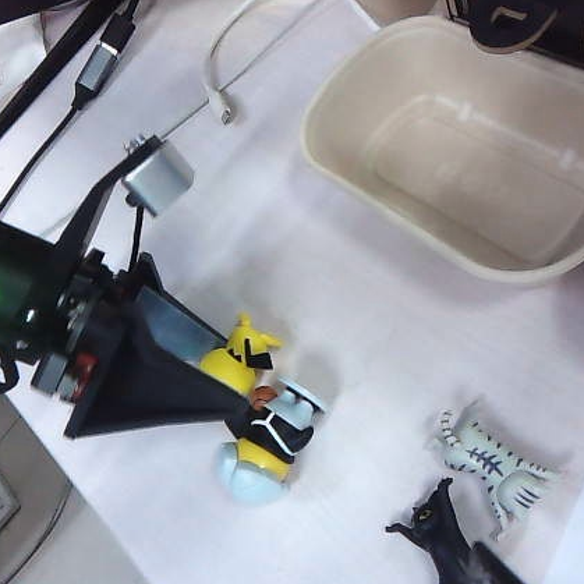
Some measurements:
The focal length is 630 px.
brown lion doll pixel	No brown lion doll in this image.
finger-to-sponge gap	Sponge not visible.
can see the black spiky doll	True.
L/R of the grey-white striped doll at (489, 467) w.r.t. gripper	Right.
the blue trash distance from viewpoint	Not in view.
